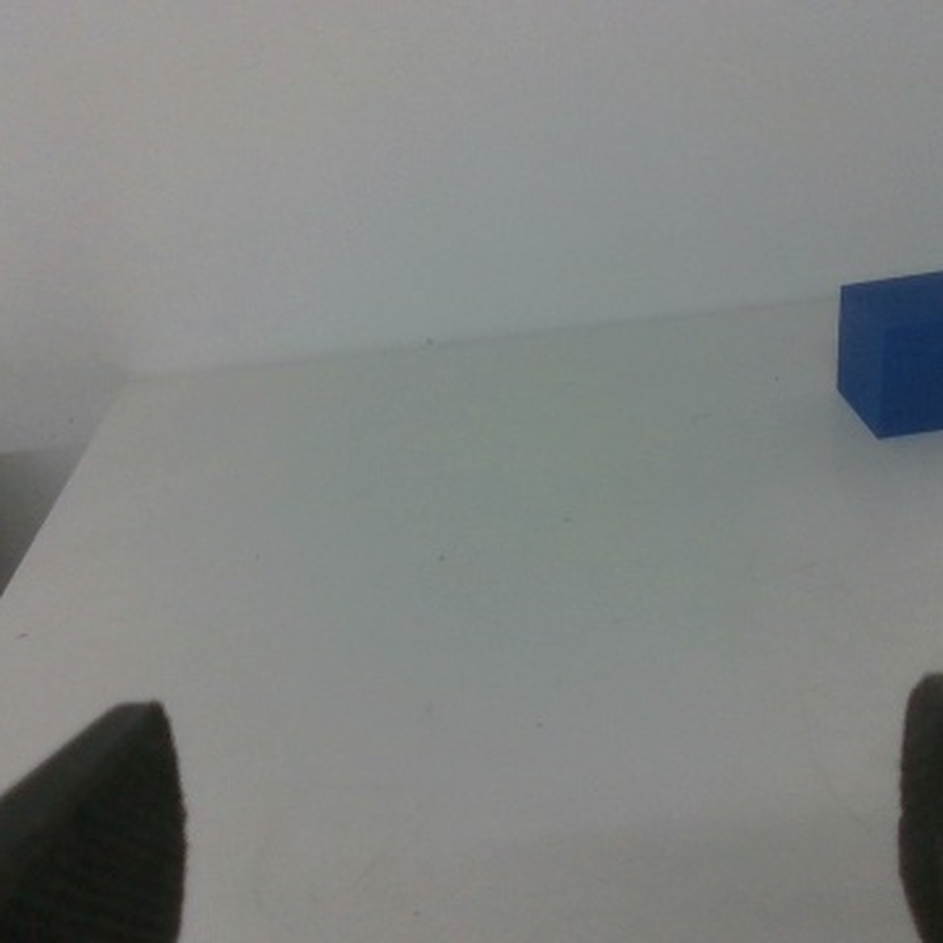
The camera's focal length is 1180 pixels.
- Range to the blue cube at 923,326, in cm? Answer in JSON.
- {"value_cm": 48.1}
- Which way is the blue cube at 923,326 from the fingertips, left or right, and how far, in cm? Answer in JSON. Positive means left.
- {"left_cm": -16.3}
